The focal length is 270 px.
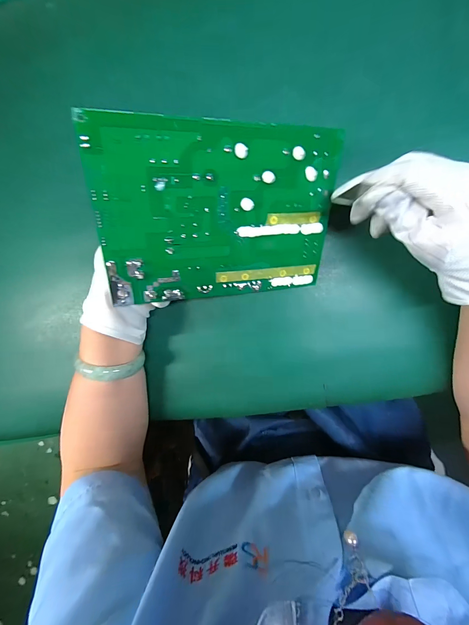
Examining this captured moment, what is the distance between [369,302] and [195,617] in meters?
0.309

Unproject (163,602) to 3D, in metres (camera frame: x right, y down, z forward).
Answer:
(-0.047, 0.192, 0.182)

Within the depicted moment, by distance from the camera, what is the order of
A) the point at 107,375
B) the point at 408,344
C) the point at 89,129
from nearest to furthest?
the point at 89,129 < the point at 107,375 < the point at 408,344

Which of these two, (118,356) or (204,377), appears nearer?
(118,356)

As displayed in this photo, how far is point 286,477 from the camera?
296mm

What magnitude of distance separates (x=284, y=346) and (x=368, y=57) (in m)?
0.317

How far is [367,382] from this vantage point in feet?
1.078

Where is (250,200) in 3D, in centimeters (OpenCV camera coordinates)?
(1.3, -9.2, 22.6)

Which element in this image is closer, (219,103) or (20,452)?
(219,103)

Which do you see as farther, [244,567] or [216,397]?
[216,397]

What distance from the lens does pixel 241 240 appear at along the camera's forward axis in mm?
242

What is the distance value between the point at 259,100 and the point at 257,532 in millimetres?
422

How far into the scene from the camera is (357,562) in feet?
0.612

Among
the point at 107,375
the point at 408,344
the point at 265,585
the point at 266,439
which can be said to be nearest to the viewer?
the point at 265,585

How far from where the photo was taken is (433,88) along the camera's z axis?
270 mm

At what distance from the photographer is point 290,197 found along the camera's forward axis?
236mm

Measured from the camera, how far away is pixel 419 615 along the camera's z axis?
0.155 metres

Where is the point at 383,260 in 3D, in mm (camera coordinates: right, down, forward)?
(162, -57, 299)

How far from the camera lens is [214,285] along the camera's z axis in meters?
0.254

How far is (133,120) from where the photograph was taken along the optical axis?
0.590ft

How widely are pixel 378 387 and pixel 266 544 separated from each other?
0.667 ft

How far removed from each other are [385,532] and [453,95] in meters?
0.393

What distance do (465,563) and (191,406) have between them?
26.9 cm
